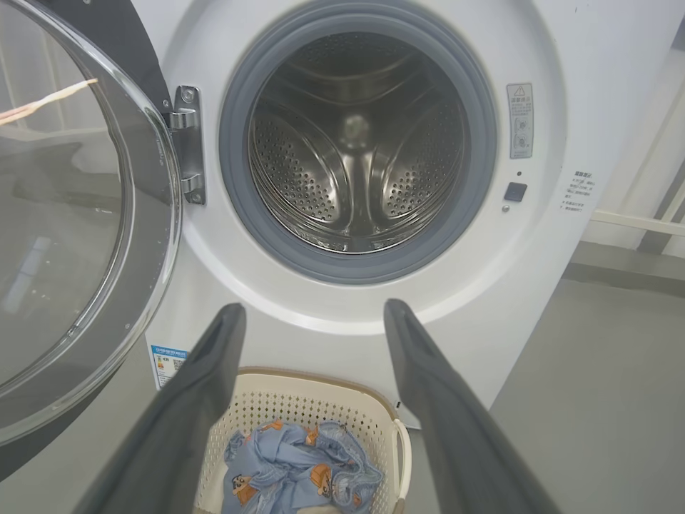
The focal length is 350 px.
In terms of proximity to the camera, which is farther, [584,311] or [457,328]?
[584,311]

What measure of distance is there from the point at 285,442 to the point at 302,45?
493mm

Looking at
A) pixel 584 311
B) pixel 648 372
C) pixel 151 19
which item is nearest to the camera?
pixel 151 19

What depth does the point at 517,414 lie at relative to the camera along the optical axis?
0.708m

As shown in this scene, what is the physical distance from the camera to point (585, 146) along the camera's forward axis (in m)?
0.383

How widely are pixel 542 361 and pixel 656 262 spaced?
2.969 ft

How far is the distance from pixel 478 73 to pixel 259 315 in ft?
1.320

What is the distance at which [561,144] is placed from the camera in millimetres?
385

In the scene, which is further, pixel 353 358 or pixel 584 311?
pixel 584 311

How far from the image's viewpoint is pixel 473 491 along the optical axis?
6.4 centimetres

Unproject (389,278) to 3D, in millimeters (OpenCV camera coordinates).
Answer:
(64, 30, 488)

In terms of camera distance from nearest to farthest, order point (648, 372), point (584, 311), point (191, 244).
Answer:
1. point (191, 244)
2. point (648, 372)
3. point (584, 311)

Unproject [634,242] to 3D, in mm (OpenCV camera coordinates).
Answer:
(1156, -58, 1430)

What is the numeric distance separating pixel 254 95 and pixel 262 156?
0.241 ft

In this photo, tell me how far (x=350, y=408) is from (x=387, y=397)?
6.6 cm

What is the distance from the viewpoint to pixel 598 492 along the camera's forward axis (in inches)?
23.02

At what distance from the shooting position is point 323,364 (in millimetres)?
549

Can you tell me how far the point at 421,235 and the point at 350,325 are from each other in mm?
167

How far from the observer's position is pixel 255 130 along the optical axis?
1.317 ft

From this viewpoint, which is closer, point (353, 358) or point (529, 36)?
point (529, 36)

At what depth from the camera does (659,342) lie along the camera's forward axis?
1007 millimetres

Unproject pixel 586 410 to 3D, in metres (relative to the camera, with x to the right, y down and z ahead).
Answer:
(0.498, 0.316, 0.742)

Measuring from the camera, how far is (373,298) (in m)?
0.506
